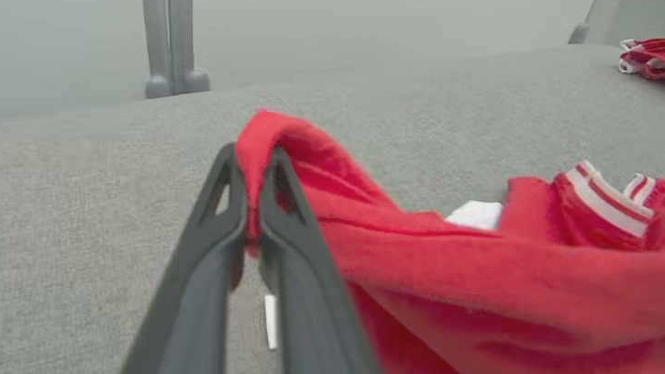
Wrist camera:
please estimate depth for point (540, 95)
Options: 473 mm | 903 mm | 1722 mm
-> 473 mm
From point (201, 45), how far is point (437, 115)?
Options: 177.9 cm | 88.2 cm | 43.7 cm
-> 43.7 cm
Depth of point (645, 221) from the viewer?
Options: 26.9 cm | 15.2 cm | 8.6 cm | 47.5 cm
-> 26.9 cm
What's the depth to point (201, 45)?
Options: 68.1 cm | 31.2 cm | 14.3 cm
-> 68.1 cm
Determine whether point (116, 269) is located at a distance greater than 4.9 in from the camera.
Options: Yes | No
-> Yes
